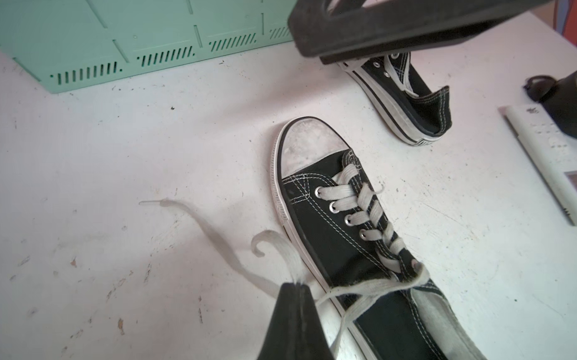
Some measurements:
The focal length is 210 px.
**Question:** When you look at this photo, can you tell me which of the two, the spot at (351, 106) or the spot at (301, 216), is positioned farther away from the camera that took it?
**Answer:** the spot at (351, 106)

**Question:** Estimate the real-world distance between the spot at (384, 281) and the spot at (384, 222).
**Answer:** 3.7 centimeters

**Question:** Can you tell me which is farther away, the spot at (386, 253) or the spot at (531, 227)?
**Answer:** the spot at (531, 227)

**Question:** Along the viewing direction, how far away is the spot at (384, 222)?
**Answer:** 15.1 centimeters

**Question:** I need to know which of the spot at (384, 281) and the spot at (199, 321) is farther from the camera.
**Answer:** the spot at (199, 321)

